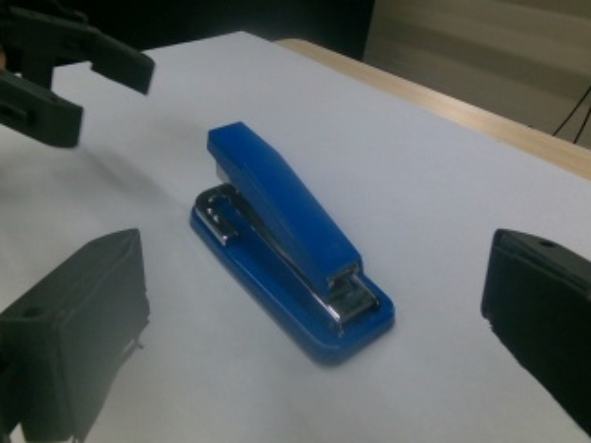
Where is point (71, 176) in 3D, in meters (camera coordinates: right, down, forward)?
(-0.163, -0.033, 0.283)

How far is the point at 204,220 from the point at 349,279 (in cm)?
9.2

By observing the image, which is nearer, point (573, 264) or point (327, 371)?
point (573, 264)

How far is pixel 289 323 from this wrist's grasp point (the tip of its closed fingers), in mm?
89

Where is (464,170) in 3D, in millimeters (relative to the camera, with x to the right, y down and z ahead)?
(128, -39, 311)

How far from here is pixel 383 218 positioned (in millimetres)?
262

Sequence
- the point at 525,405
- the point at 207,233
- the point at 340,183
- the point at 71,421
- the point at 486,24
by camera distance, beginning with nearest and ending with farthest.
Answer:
the point at 71,421 < the point at 525,405 < the point at 207,233 < the point at 340,183 < the point at 486,24

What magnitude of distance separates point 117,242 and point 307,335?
118 mm

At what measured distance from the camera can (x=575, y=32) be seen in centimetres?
113.8

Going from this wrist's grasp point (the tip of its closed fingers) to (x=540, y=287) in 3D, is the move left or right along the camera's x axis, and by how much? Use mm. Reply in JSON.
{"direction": "right", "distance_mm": 41}

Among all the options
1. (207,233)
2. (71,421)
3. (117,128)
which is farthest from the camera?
(117,128)

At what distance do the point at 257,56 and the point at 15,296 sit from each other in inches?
15.66

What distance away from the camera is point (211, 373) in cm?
17.4

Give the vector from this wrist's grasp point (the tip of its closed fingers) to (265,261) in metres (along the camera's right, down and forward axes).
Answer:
(-0.020, 0.014, 0.097)

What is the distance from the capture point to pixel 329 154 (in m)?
0.322

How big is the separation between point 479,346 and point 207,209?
0.159 meters

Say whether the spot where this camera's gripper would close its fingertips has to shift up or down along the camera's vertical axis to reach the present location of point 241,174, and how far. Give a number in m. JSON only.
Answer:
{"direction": "up", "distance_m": 0.031}

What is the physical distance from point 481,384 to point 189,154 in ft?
0.808

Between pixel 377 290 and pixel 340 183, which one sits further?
pixel 340 183

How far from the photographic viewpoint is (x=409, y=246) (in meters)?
0.243

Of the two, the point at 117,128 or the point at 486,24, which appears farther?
the point at 486,24

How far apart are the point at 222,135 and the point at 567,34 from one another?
131.5 cm

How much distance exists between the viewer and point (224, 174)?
232 millimetres

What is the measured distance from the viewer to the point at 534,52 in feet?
4.010

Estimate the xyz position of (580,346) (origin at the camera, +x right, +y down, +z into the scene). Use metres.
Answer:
(0.047, 0.020, 0.068)

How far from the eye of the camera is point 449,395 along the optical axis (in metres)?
0.173

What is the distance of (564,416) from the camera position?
169mm
